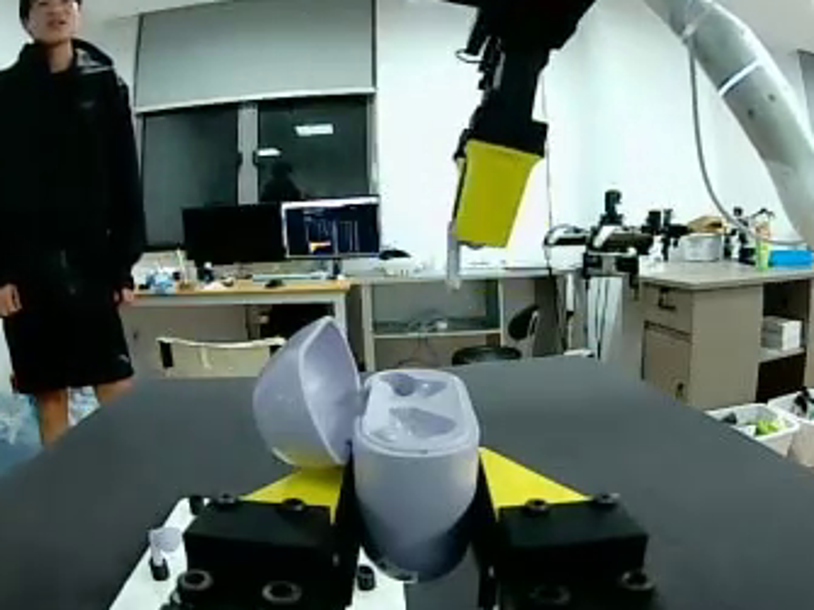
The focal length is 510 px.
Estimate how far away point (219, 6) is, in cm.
292.5
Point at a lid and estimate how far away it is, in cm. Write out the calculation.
Pixel: (309, 385)
Opposite edges: (307, 326), (307, 465)
Apparent span = 465 - 326 = 139 px
Actual span ~ 3.0 cm
Depth = focal length * actual span / apparent span = 510 * 3.0 / 139 = 11.0 cm
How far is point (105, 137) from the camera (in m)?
1.078
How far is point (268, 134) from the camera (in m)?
3.098
